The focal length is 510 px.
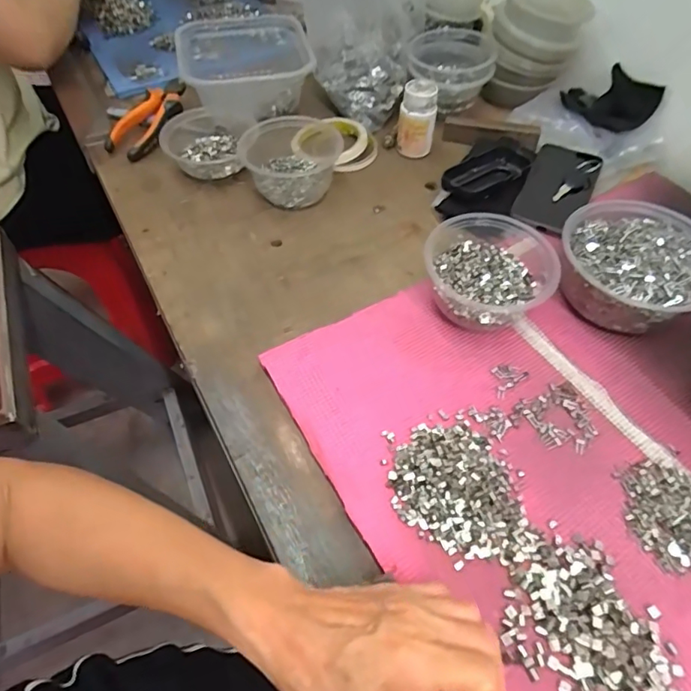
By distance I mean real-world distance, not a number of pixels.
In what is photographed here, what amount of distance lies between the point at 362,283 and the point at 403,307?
0.207 feet

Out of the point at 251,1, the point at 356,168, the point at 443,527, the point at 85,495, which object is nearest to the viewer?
the point at 85,495

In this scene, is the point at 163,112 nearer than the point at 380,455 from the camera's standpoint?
No

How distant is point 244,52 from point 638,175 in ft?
1.930

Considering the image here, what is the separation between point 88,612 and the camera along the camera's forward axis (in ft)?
2.738

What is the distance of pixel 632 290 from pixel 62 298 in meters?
0.718

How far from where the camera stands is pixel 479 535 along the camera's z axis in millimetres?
368

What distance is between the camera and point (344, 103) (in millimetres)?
650

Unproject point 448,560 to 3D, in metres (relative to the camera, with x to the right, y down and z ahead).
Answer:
(0.071, 0.149, 0.363)

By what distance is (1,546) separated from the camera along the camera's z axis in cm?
32.0

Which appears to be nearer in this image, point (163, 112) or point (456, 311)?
point (456, 311)

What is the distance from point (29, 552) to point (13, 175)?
71.1 centimetres

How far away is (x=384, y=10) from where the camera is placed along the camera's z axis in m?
0.721

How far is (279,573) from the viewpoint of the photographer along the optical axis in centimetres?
31.0

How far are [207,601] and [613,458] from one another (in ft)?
1.025

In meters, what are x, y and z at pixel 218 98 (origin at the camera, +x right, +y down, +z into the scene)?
(-0.156, -0.304, 0.610)

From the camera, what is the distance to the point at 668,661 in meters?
0.326

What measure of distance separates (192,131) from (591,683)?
2.193 ft

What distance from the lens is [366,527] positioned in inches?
14.84

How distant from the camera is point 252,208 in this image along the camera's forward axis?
1.923 ft

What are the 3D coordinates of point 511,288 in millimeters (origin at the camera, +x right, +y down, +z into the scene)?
(150, -52, 460)

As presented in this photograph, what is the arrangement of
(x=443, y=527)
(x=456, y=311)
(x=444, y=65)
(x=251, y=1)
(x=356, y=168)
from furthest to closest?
(x=251, y=1) → (x=444, y=65) → (x=356, y=168) → (x=456, y=311) → (x=443, y=527)
